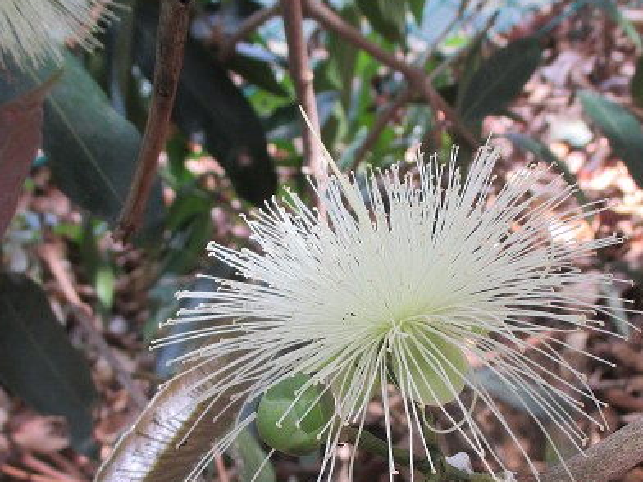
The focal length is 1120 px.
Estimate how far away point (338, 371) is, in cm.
18.6
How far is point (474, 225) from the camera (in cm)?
19.6
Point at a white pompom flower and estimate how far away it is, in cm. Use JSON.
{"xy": [410, 310], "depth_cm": 18.9}
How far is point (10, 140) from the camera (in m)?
0.193
